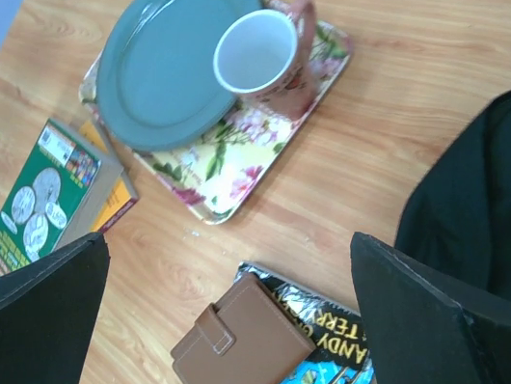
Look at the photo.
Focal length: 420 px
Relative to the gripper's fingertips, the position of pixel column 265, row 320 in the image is lower.
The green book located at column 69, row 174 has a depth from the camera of 46.3 centimeters.
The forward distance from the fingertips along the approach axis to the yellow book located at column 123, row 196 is 20.4 centimeters.
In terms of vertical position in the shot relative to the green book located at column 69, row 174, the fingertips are further down.
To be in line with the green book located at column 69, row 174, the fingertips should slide 17.3 centimeters to the left.
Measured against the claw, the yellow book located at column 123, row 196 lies left.
